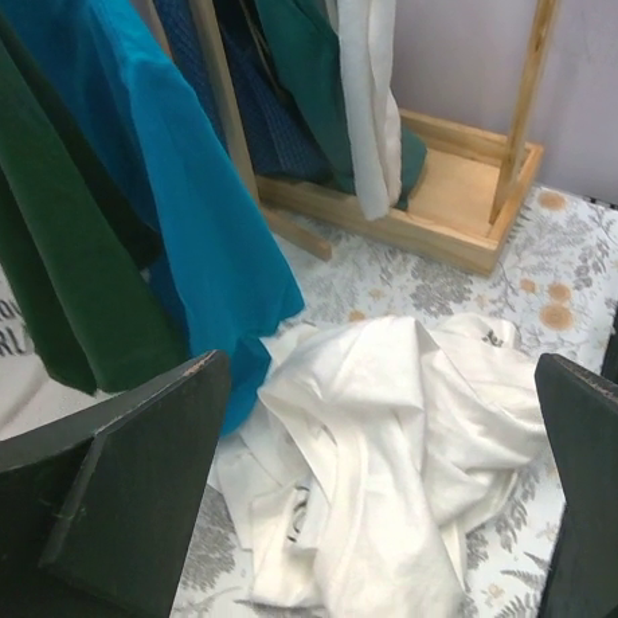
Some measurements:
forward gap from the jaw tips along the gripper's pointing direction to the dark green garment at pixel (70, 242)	4 inches.
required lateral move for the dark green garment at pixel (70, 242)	Left.
